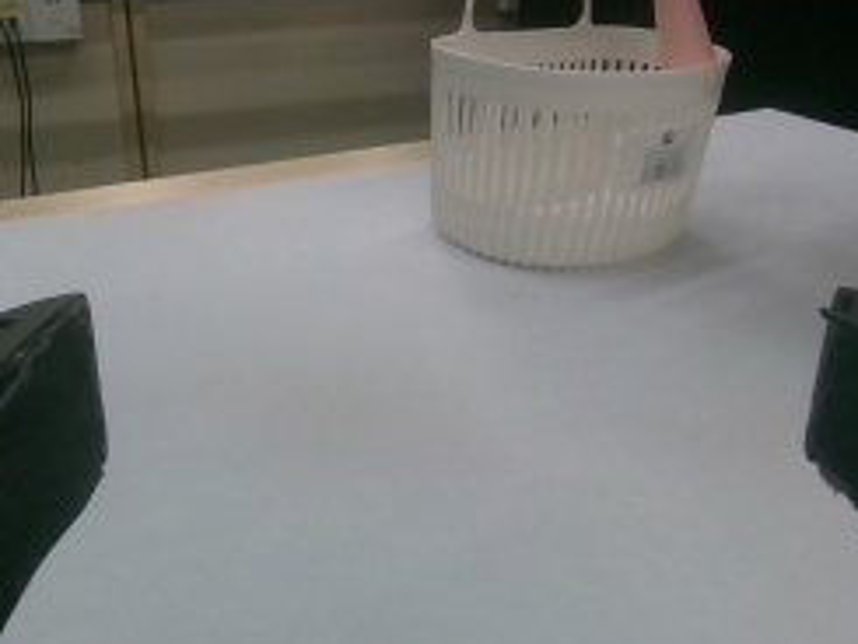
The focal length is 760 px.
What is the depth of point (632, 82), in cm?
33.8
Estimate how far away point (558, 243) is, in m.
0.38
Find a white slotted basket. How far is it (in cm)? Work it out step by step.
Location: (572, 127)
Edges: (432, 68), (705, 146)
Size in pixels = √((705 - 432)² + (146 - 68)²) = 284 px
Real size ≈ 14.2 cm
Depth = focal length × real size / size in pixels = 760 × 14.2 / 284 = 38.0 cm
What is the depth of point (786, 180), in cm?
52.2
